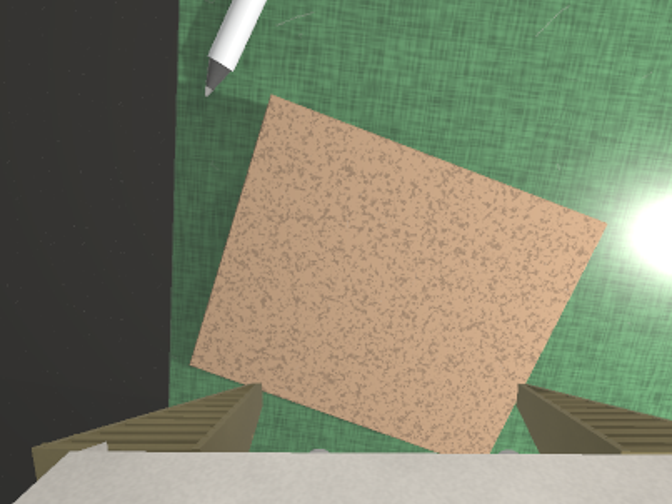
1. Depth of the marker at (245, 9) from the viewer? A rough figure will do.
25 cm
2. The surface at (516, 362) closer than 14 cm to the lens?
no
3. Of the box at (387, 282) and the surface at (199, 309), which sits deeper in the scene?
the surface at (199, 309)
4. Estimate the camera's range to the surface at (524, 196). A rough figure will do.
22 cm
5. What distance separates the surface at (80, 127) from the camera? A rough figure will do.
90 cm
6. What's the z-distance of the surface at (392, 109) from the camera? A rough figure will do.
27 cm
